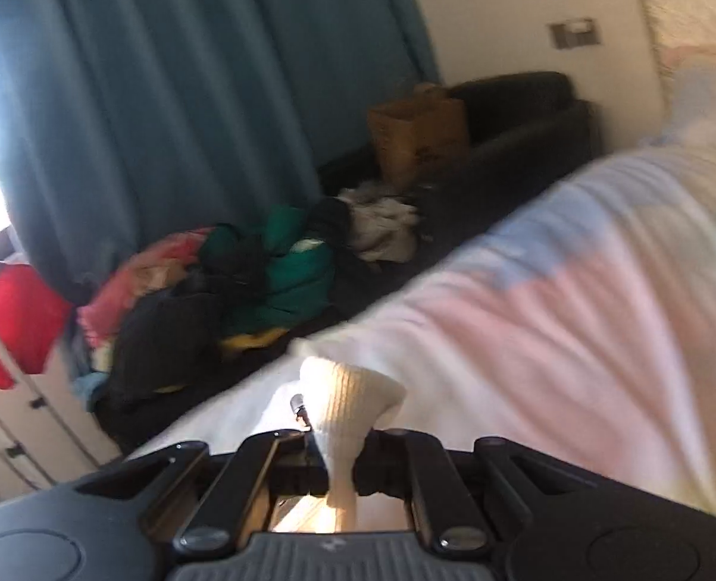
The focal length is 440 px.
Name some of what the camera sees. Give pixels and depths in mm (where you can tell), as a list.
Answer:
- brown paper bag [418, 128]: 1228 mm
- red bag [0, 324]: 791 mm
- dark sofa [524, 110]

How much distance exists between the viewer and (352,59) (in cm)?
138.1

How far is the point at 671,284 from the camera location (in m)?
0.34

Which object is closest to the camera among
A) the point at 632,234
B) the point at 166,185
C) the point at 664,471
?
the point at 664,471

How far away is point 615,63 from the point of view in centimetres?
93.5

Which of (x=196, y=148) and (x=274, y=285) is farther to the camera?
(x=196, y=148)

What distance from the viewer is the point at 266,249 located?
996 mm

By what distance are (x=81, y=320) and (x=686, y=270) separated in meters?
1.22

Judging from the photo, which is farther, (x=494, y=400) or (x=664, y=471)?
(x=494, y=400)

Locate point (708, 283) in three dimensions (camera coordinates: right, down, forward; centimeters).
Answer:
(33.9, -1.0, 32.8)

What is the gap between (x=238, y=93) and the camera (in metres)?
1.23

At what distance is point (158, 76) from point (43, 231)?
1.836ft

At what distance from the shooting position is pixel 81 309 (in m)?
0.99

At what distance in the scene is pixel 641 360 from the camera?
0.29 metres

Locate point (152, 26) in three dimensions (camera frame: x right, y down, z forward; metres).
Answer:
(-0.600, -0.798, 1.044)

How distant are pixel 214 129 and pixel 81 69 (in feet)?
1.51

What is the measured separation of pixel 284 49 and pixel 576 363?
132.9 centimetres

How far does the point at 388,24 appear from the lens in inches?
55.37
